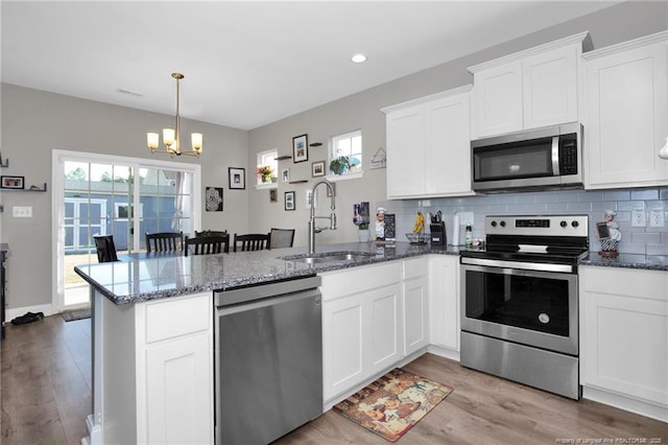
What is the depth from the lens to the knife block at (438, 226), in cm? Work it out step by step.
Opposite edges: (437, 211), (439, 246)
True span across the line of sight ≈ 31.9 cm
Apparent span = √((439 - 437)² + (246 - 211)²) = 35 px
Focal length ≈ 350 px
Depth = focal length · true span / apparent span = 350 · 31.9 / 35 = 319.0 cm
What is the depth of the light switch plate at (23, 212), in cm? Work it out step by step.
Opposite edges: (12, 211), (32, 212)
True span across the line of sight ≈ 23.8 cm
Apparent span = √((32 - 12)² + (212 - 211)²) = 20 px
Depth = focal length · true span / apparent span = 350 · 23.8 / 20 = 416.5 cm
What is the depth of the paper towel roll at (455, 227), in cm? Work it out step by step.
Opposite edges: (456, 212), (454, 246)
True span across the line of sight ≈ 30.1 cm
Apparent span = √((456 - 454)² + (246 - 212)²) = 34 px
Depth = focal length · true span / apparent span = 350 · 30.1 / 34 = 309.9 cm
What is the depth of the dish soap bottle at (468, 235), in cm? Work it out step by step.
Opposite edges: (468, 224), (468, 247)
True span across the line of sight ≈ 20.0 cm
Apparent span = 247 - 224 = 23 px
Depth = focal length · true span / apparent span = 350 · 20.0 / 23 = 304.3 cm
